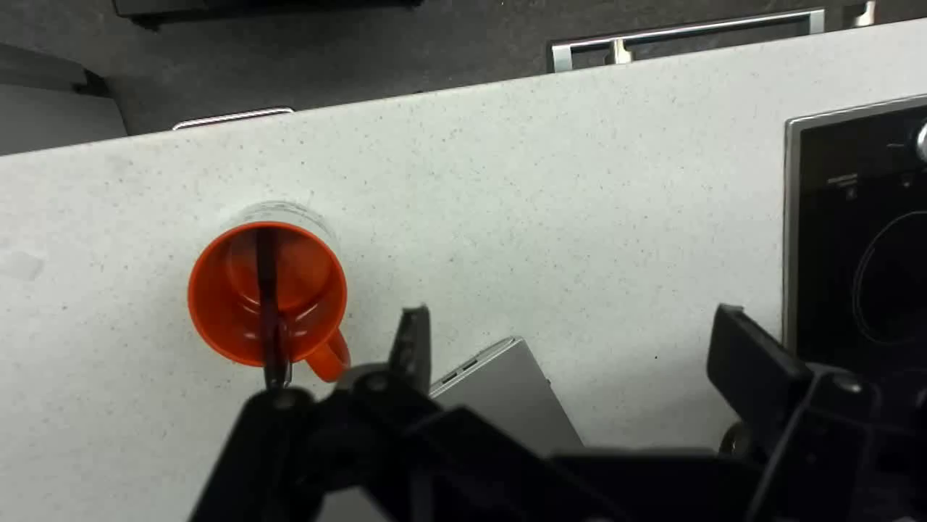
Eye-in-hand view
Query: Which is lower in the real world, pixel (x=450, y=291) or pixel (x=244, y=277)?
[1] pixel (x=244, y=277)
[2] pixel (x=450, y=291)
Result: [2]
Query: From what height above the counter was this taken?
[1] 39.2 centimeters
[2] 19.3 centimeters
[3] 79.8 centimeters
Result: [1]
